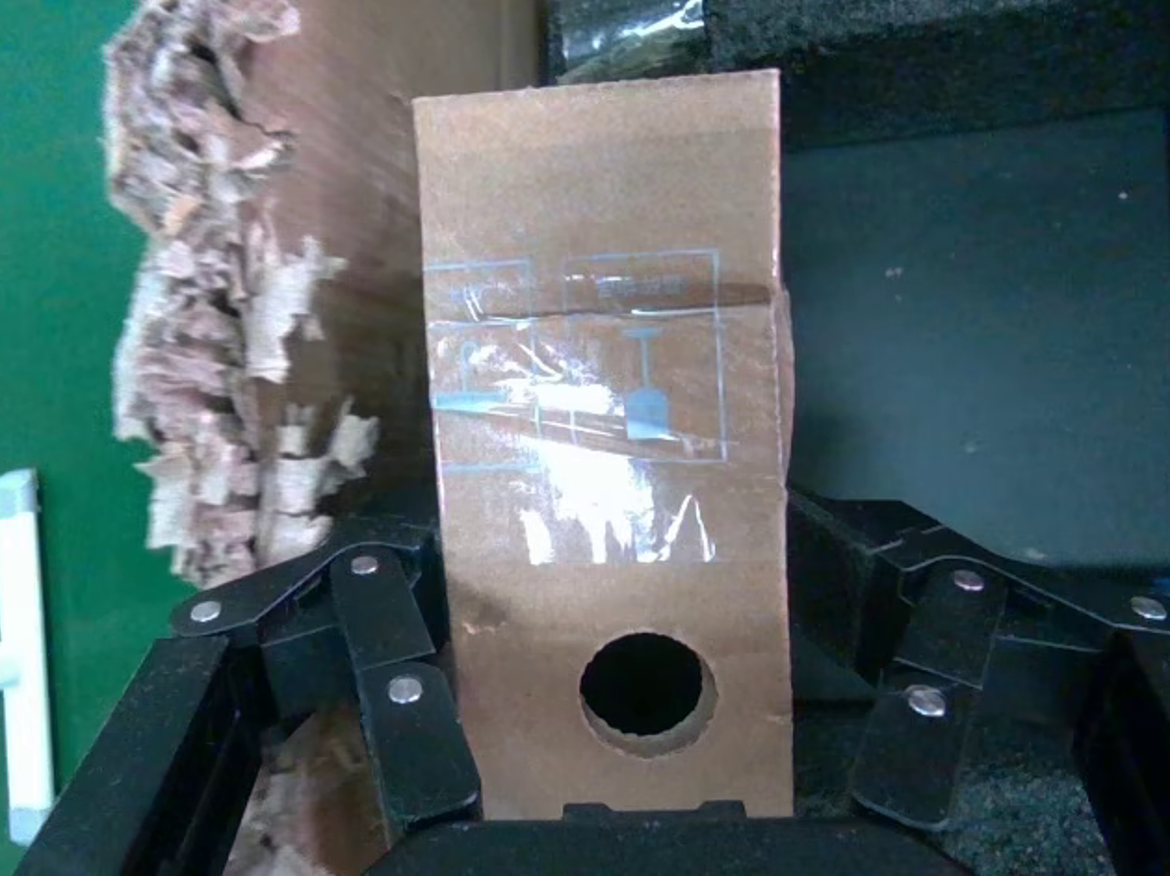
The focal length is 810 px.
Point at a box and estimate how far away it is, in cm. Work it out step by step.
Pixel: (602, 357)
Opposite edges: (437, 464), (789, 443)
Apparent span = sqrt((789 - 437)^2 + (464 - 443)^2) = 353 px
Physical span ≈ 5.6 cm
Distance = focal length * physical span / apparent span = 810 * 5.6 / 353 = 12.8 cm
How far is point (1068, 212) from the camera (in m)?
0.293
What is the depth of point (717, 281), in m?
0.124
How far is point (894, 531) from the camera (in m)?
0.128
